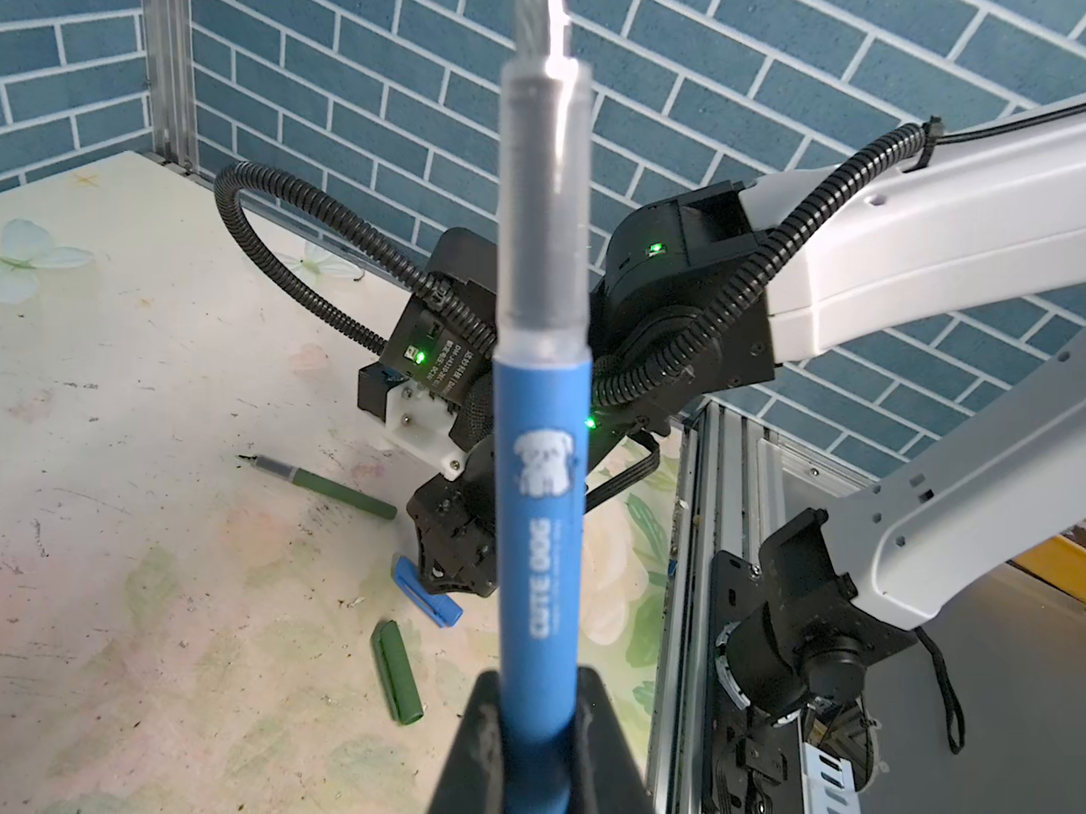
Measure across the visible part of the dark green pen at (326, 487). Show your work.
True size ≈ 12.1 cm
Opposite edges: (245, 455), (395, 515)
Size in the image = √((395 - 245)² + (515 - 455)²) = 162 px
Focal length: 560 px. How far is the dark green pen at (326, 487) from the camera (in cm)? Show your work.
Depth = focal length · true size / size in the image = 560 · 12.1 / 162 = 41.8 cm
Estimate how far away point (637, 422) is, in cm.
22.9
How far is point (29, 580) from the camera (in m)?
0.331
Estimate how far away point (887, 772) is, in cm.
43.0
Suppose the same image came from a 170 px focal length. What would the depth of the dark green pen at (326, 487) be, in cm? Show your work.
Depth = focal length · true size / size in the image = 170 · 12.1 / 162 = 12.7 cm
